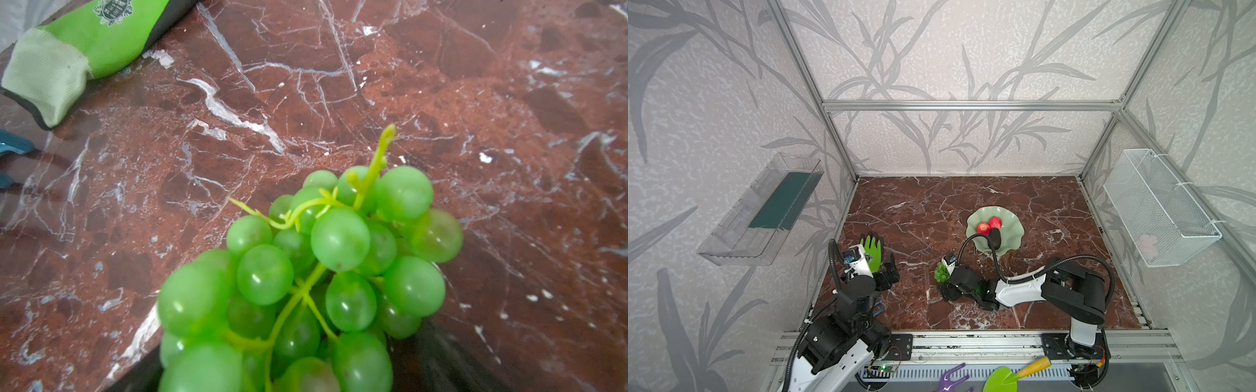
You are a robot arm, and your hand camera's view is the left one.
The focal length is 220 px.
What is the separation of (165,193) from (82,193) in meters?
0.069

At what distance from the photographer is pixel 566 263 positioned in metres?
0.097

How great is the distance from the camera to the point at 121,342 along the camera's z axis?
0.118m

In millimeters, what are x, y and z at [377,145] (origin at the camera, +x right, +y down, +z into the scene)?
(43, -30, 134)

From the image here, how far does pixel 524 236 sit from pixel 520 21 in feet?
0.472

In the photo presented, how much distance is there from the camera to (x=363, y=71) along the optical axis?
157mm

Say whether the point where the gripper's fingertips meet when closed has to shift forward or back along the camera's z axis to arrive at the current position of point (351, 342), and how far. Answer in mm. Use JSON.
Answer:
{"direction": "back", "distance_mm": 21}

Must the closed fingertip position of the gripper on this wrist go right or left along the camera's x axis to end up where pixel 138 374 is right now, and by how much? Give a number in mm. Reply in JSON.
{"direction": "left", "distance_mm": 47}

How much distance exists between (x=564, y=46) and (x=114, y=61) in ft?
1.116

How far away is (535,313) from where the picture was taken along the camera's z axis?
9.3cm

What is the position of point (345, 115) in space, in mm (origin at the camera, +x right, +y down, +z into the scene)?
(26, -51, 146)

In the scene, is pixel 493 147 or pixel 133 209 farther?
pixel 133 209

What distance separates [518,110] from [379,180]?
117 millimetres

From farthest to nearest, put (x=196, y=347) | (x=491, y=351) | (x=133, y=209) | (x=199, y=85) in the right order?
(x=199, y=85)
(x=133, y=209)
(x=491, y=351)
(x=196, y=347)

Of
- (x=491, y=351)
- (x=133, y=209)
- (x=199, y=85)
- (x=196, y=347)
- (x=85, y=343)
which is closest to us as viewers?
(x=196, y=347)

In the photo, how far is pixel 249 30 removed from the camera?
19.7 centimetres

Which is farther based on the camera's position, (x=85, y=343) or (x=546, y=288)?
(x=85, y=343)

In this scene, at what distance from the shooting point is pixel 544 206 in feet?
0.351

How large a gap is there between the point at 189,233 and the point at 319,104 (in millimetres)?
115

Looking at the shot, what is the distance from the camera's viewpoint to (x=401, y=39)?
0.531 feet

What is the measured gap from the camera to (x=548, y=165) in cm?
11.3

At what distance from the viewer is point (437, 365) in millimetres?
75

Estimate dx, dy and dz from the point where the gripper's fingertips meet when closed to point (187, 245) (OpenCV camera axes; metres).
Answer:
(-0.069, -0.023, 0.037)

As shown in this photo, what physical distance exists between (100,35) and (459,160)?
1.047 ft

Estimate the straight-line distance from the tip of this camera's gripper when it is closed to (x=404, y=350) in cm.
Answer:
4.5

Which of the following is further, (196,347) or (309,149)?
(309,149)

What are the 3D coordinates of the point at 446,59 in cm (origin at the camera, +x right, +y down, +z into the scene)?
(9.5, -8.7, 14.9)
